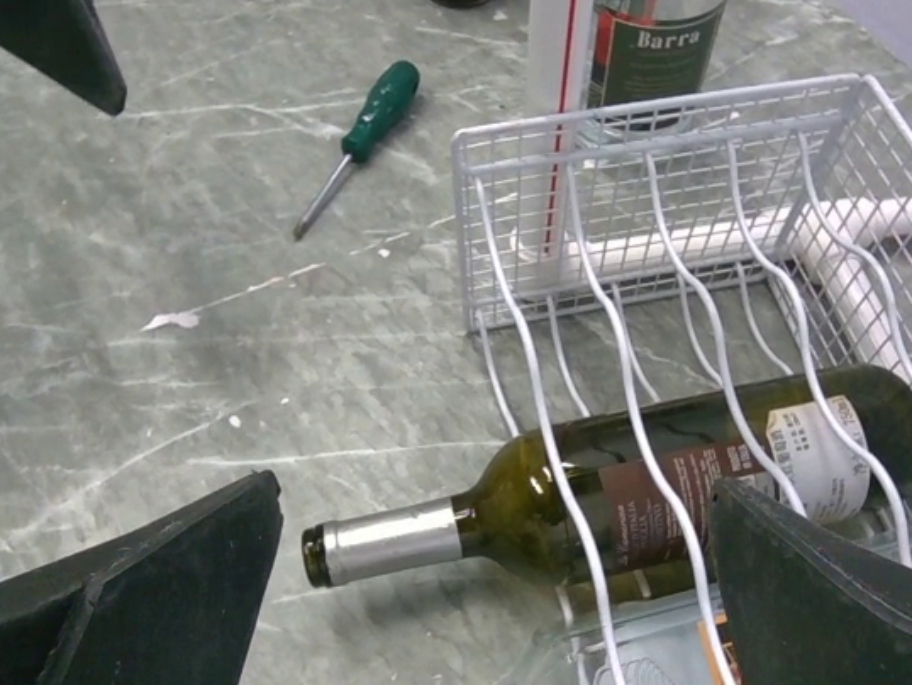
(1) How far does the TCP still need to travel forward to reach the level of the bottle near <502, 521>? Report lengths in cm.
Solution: 8.7 centimeters
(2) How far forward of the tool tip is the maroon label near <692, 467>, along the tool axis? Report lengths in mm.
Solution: 104 millimeters
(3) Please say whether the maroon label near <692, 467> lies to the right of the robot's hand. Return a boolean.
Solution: true
